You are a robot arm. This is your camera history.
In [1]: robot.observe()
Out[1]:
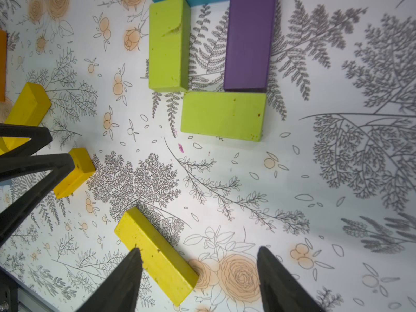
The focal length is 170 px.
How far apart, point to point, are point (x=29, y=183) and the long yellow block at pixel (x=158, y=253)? about 22.5 cm
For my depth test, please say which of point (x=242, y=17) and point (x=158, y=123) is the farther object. point (x=158, y=123)
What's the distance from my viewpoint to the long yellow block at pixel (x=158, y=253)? about 15.3 cm
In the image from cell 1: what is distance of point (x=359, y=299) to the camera about 12.3 cm
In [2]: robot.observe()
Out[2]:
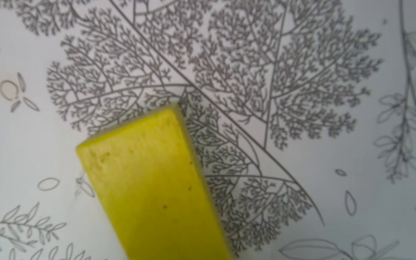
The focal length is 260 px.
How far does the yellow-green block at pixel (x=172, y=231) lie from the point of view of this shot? about 7.2 cm
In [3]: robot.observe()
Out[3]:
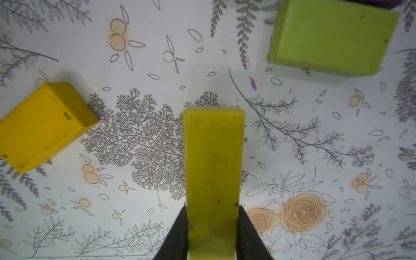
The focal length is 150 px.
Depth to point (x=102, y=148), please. about 10.7 cm
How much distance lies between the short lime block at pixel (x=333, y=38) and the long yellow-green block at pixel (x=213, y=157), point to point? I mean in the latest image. about 8.7 cm
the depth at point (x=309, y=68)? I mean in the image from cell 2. about 7.8 cm
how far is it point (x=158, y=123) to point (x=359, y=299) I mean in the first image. about 19.0 cm
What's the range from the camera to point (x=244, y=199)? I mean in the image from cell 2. about 8.6 cm
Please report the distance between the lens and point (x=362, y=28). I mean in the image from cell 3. about 7.7 cm
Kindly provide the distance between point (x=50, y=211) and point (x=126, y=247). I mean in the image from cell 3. about 6.9 cm
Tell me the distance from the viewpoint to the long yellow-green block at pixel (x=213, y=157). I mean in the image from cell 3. about 7.0 cm
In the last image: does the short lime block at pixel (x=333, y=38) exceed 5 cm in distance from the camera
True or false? true
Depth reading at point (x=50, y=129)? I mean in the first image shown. about 20.5 cm
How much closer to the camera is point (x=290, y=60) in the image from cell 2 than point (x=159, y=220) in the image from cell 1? 8.9 cm
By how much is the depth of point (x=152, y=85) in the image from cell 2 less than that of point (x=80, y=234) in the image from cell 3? 5.1 cm
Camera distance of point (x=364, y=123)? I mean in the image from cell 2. about 8.3 cm
